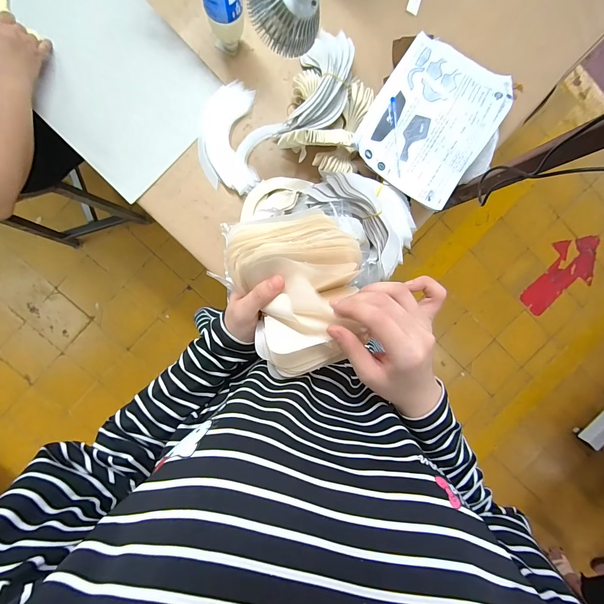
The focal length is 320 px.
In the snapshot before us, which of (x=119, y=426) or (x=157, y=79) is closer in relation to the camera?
(x=119, y=426)

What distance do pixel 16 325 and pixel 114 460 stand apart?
1.40m

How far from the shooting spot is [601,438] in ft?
4.63

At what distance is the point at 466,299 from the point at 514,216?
1.369 ft

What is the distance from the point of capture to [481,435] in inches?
58.91

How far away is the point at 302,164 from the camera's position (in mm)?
638

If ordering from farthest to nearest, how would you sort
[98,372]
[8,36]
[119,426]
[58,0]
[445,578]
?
1. [98,372]
2. [58,0]
3. [8,36]
4. [119,426]
5. [445,578]

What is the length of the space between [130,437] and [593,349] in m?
1.93

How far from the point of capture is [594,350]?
149.1cm

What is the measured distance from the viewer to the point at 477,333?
1.47 meters

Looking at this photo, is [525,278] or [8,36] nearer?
[8,36]

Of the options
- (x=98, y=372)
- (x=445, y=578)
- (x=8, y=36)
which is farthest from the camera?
(x=98, y=372)

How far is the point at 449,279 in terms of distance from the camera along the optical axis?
143.1 centimetres

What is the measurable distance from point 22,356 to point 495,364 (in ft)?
6.79

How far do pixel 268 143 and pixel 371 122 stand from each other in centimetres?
20.1

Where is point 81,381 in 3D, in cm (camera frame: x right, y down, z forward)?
(-94.7, 34.1, 136.7)

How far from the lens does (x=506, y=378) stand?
149.6cm

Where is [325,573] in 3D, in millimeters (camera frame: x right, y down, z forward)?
(13, 147, 172)

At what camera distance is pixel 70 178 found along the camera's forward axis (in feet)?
3.87

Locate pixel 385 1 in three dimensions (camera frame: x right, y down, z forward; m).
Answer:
(0.163, -0.587, 0.621)

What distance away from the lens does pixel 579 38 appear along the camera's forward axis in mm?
650

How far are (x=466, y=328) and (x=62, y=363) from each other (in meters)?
1.78

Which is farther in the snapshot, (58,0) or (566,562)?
(566,562)
